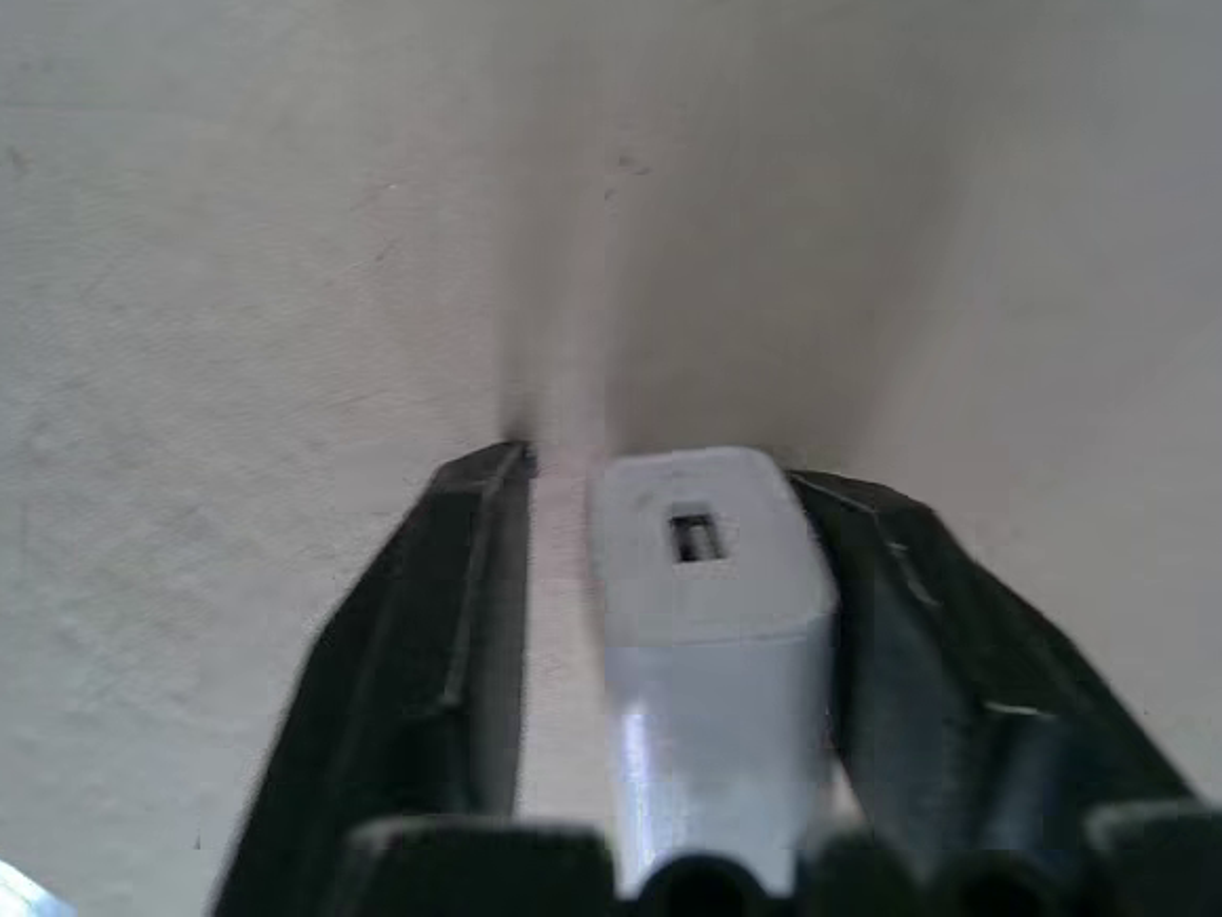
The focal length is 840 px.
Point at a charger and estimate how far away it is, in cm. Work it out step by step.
Position in the image: (706, 622)
Endpoints: (607, 681), (834, 658)
Size in pixels = sqrt((834 - 607)^2 + (681 - 658)^2) = 228 px
Real size: about 2.1 cm
Distance from the camera = focal length * real size / size in pixels = 840 * 2.1 / 228 = 7.7 cm
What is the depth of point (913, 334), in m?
0.09
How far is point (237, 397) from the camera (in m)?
0.10
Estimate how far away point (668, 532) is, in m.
0.08
